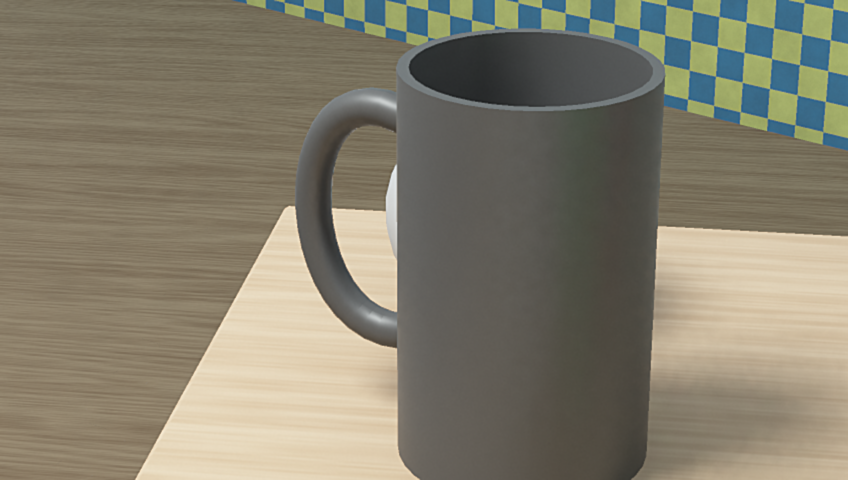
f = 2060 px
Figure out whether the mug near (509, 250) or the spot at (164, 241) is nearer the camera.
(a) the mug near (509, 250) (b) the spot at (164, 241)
(a) the mug near (509, 250)

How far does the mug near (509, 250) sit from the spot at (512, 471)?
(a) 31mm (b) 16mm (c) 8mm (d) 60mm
(d) 60mm

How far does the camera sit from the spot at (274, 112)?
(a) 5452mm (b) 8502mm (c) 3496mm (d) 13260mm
(c) 3496mm

